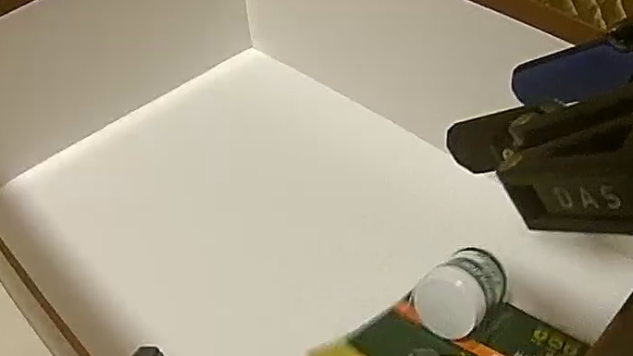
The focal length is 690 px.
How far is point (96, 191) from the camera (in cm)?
39.9
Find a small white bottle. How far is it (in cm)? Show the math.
Position in the image: (465, 288)
Opposite edges: (425, 325), (495, 258)
Size in the image = √((495 - 425)² + (325 - 258)²) = 97 px
Actual size ≈ 4.4 cm
Depth = focal length × actual size / size in the image = 690 × 4.4 / 97 = 31.3 cm
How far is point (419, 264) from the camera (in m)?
0.34
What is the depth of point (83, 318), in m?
0.33
